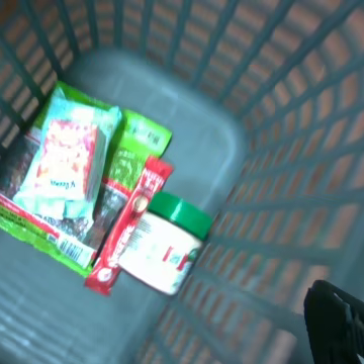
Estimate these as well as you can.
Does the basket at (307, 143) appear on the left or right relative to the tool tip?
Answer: right
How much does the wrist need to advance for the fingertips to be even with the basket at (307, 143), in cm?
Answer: 16.6 centimetres
